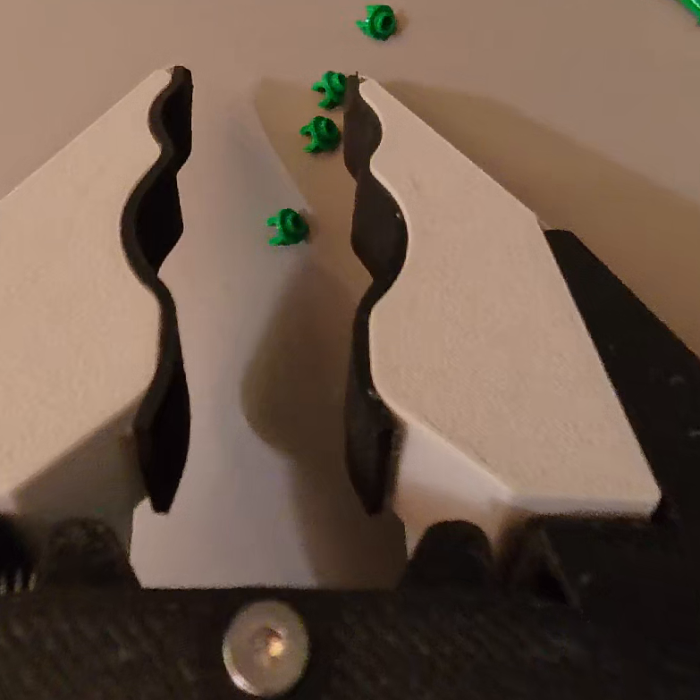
**If I'm looking through this camera, how far away is the point at column 230, row 263, in mm? Reply in plain English.**
The camera is separated from the point at column 230, row 263 by 156 mm.

**How far into the scene is the point at column 463, row 672, counting from the camera, in mm? Reply in plain English.**
The camera depth at the point at column 463, row 672 is 58 mm.

**I want to know how far the point at column 584, row 597 is from the point at column 230, row 263. (in mm) Reply in plain English.**
distance from the point at column 584, row 597 to the point at column 230, row 263 is roughly 107 mm

